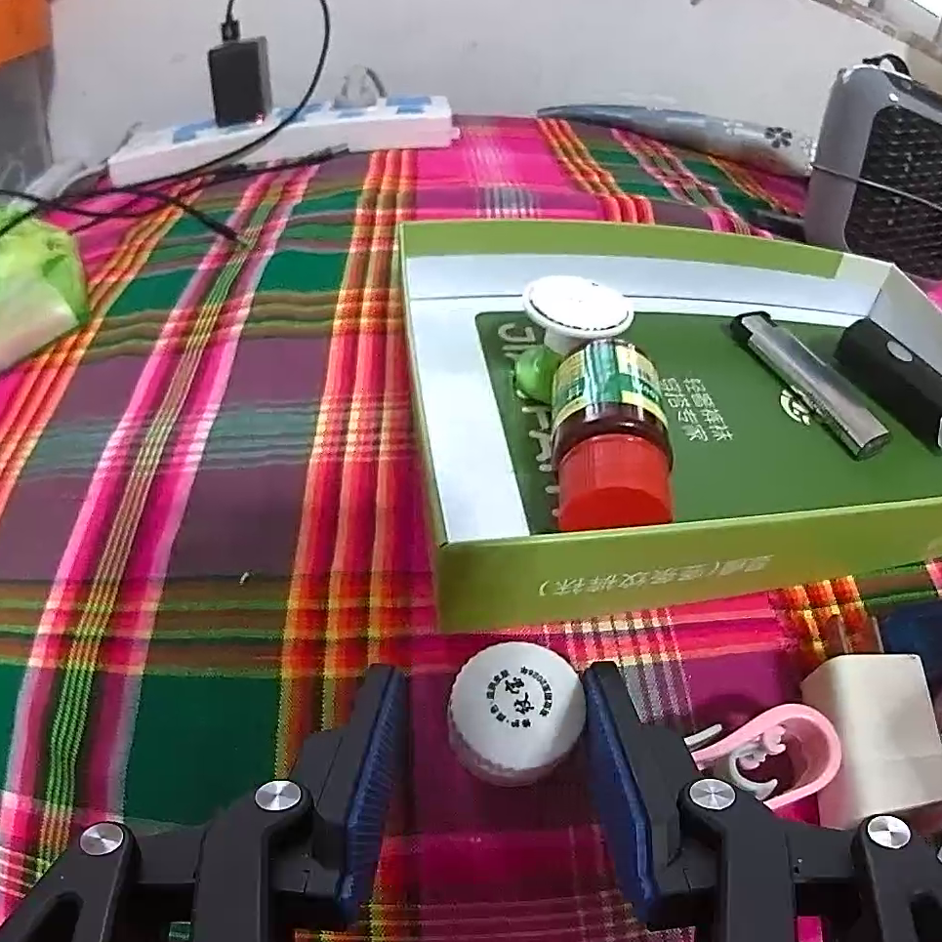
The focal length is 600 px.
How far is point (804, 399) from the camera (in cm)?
19.7
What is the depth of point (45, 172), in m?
0.403
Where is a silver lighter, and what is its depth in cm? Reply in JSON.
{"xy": [828, 391], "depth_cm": 19.3}
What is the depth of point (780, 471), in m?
0.178
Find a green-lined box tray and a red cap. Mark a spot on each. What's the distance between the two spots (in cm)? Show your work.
Green-lined box tray: at (757, 449), depth ≈ 18.3 cm
Red cap: at (611, 475), depth ≈ 13.3 cm
Offset across the image ≈ 6.3 cm
Depth offset = 18.3 - 13.3 = 5.0 cm
Total distance = √(offset across the image² + depth offset²) = √(6.3² + 5.0²) = 8.0 cm
